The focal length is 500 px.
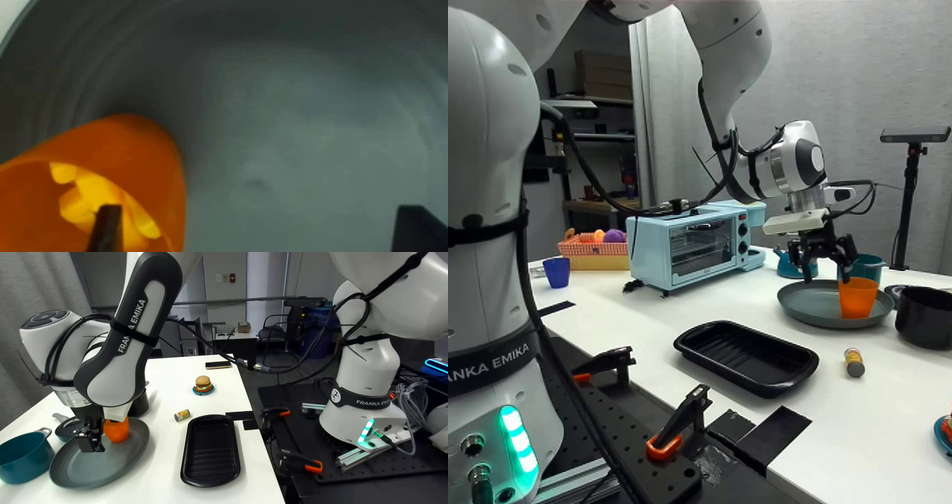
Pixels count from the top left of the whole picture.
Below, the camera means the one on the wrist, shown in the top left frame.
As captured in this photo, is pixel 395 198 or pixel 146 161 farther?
pixel 395 198

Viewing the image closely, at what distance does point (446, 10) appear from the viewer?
0.626ft

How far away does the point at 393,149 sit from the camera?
8.88 inches

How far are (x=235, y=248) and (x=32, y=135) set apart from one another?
0.11m

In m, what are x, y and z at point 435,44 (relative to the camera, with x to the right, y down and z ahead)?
(0.078, -0.030, 0.203)

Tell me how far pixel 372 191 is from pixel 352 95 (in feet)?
0.15

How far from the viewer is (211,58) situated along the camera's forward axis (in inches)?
8.47

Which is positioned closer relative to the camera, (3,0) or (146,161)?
(146,161)

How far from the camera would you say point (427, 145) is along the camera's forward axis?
224 millimetres

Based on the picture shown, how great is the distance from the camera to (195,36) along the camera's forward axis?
210mm

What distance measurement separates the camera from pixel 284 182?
237 millimetres

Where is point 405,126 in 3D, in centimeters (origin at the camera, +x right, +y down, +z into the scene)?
(7.4, 0.0, 22.1)

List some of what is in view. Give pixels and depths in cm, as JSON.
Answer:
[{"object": "plate", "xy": [316, 136], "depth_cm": 22.6}, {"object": "orange cup", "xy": [147, 165], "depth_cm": 17.8}]

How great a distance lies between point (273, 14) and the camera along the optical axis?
204 millimetres

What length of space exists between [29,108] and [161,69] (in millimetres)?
59

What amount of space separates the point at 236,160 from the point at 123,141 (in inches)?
2.64

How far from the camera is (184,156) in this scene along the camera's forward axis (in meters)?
0.23

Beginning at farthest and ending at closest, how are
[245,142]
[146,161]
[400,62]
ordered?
[245,142], [400,62], [146,161]
